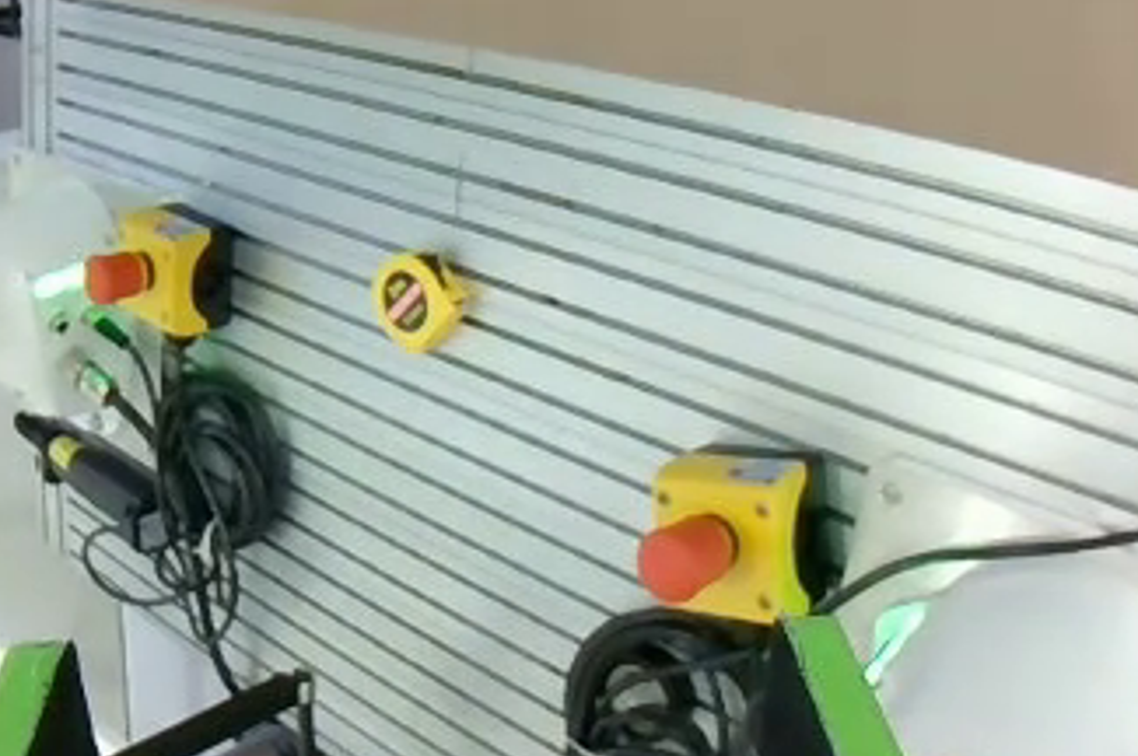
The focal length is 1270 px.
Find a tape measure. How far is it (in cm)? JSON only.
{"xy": [418, 288], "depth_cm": 78.5}
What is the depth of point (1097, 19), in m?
0.373
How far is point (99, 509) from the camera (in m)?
1.104
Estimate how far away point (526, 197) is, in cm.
73.8
